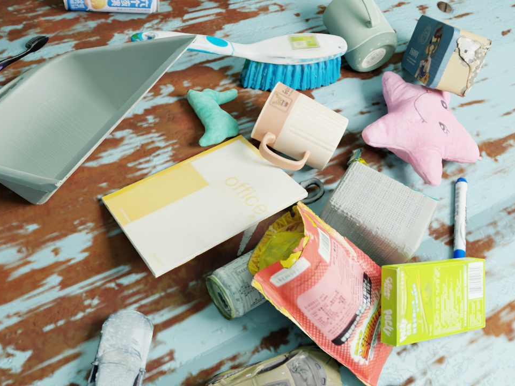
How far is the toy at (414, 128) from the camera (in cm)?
70.9
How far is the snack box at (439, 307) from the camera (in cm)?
56.4
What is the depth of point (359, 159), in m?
0.663
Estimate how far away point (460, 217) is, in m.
0.666
